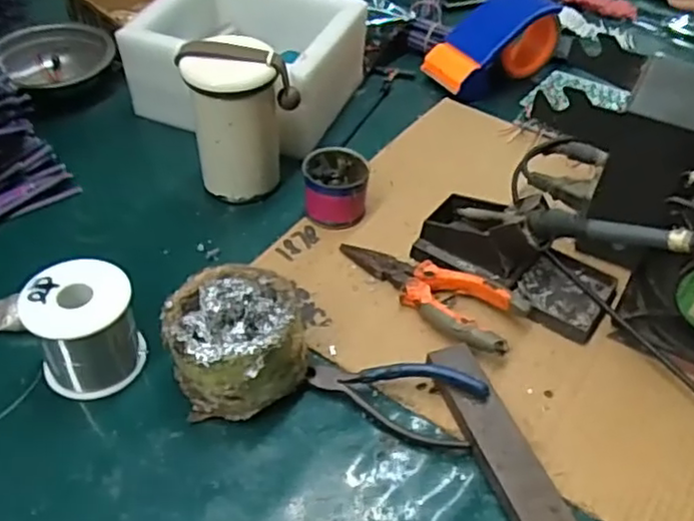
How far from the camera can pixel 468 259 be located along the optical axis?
1.701 ft

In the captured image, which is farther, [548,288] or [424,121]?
[424,121]

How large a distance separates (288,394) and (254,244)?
16.5cm

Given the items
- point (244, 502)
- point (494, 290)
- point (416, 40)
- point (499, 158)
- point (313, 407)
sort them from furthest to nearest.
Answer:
point (416, 40) > point (499, 158) > point (494, 290) > point (313, 407) > point (244, 502)

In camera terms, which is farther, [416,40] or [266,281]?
[416,40]

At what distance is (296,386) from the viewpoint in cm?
44.1

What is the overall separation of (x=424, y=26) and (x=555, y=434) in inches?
21.91

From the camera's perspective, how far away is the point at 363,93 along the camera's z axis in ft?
2.432

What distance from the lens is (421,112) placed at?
0.711m

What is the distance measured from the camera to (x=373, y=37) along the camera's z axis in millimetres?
781

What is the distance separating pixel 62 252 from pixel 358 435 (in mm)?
301

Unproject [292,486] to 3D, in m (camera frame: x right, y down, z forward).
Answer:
(-0.033, 0.137, 0.401)

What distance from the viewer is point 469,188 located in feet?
2.012

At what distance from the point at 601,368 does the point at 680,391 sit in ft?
0.173

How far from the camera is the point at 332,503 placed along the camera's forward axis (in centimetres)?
39.1

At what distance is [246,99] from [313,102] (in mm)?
97

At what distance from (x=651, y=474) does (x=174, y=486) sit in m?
0.295

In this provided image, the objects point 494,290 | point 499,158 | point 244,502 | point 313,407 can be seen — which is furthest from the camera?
point 499,158

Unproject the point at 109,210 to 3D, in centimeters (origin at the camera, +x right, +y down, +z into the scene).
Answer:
(-21.4, -4.5, 59.6)

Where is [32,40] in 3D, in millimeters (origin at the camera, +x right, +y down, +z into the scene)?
(-359, -251, 754)

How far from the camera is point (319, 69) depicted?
606mm

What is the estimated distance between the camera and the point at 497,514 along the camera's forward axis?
0.392 m
